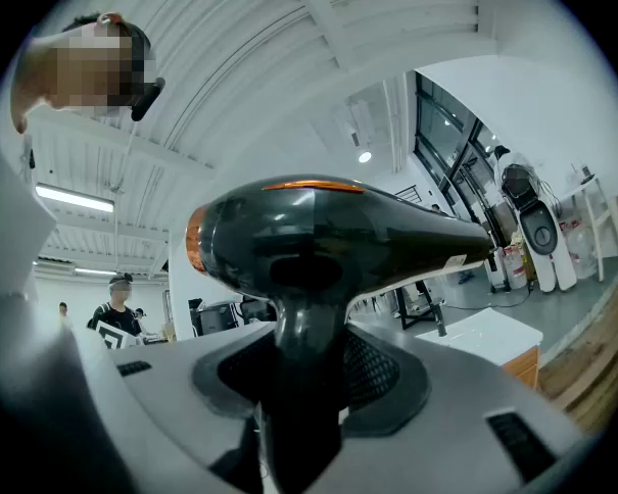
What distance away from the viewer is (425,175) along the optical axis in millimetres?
4377

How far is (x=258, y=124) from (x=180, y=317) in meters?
2.91

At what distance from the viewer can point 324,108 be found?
1128 millimetres

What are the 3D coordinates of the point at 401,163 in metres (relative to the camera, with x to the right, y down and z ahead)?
(3.946, -3.540, 5.464)

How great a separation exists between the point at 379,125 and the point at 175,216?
6.21m

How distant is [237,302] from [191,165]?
7.210 ft

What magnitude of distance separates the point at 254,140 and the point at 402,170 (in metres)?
6.91

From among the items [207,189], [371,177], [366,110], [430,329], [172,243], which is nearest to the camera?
[430,329]

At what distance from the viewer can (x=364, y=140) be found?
15.342ft

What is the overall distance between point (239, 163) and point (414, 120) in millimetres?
5227

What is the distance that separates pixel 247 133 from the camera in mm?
1323

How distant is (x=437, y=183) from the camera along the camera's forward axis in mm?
4098

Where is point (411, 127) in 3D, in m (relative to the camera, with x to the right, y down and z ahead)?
(3.196, -3.761, 3.529)

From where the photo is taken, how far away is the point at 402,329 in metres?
1.72

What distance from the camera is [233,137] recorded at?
133.4 centimetres

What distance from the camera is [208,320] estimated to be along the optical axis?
2.00 meters

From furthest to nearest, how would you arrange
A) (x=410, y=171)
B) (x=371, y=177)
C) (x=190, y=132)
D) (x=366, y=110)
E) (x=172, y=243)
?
(x=371, y=177), (x=410, y=171), (x=366, y=110), (x=172, y=243), (x=190, y=132)

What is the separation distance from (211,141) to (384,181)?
22.685 ft

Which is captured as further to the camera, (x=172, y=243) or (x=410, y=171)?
(x=410, y=171)

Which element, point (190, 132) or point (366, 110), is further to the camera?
point (366, 110)

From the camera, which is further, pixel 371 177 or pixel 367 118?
pixel 371 177

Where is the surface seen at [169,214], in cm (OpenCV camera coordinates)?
(-235.8, -54.4, 202.4)

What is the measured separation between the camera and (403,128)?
145.63 inches
